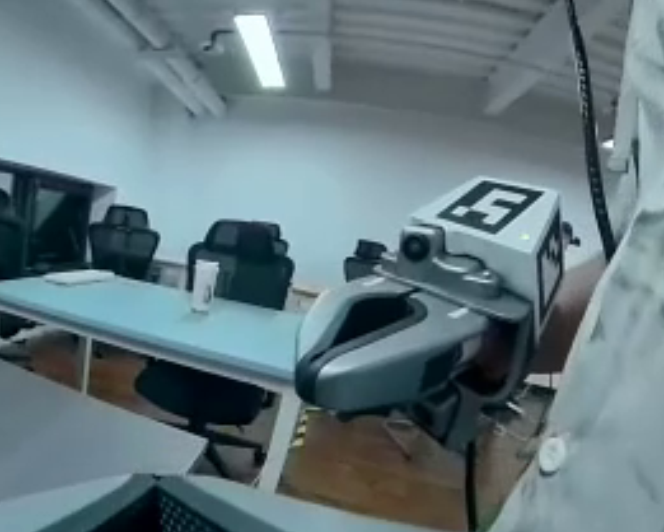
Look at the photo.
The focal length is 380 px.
The spot at x=428, y=98 or the spot at x=354, y=507, which one's closer? Answer: spot at x=354, y=507
distance the spot at x=428, y=98 and the spot at x=24, y=151
Report lengths in meters. Round it. Just the number. Answer: 3.5
Taking depth into account, what's the distance between the spot at x=354, y=288 and the spot at x=120, y=143? Report lengths in meters. Round it. Just the number. Answer: 3.6
Depth check: is the spot at x=24, y=151 in front of the spot at x=202, y=8 from the camera's point of view? (yes/no) Answer: yes
How far back from the lens is the spot at x=120, y=143? Report lengths in meters. Round it. Just the number. Answer: 3.1
Depth to the spot at x=75, y=8, please. Report lengths in meters. Round it. Just the number. Answer: 2.1
Distance of the spot at x=75, y=8 relative to the spot at x=202, y=8? Report lengths in meters. Round it. Just the number. Answer: 1.0
